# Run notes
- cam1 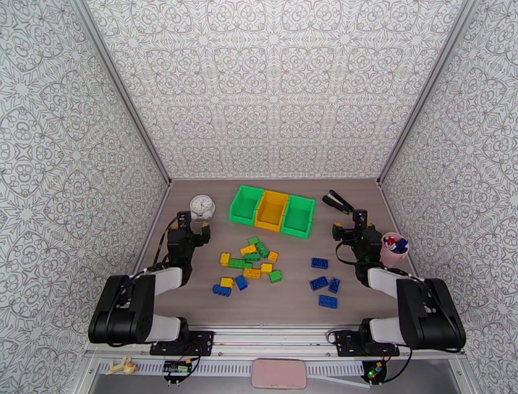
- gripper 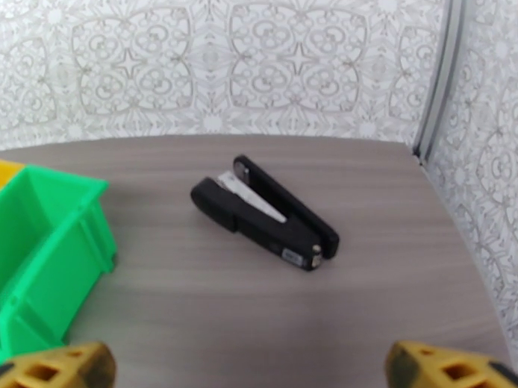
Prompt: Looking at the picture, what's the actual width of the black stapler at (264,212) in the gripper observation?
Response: Around 5.6 cm.

